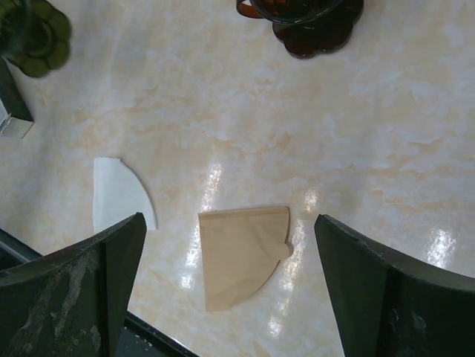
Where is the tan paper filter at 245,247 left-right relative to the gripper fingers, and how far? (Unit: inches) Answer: Maybe 0.5 in right.
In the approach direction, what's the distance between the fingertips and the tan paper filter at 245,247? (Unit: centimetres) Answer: 7.7 cm from the fingertips.
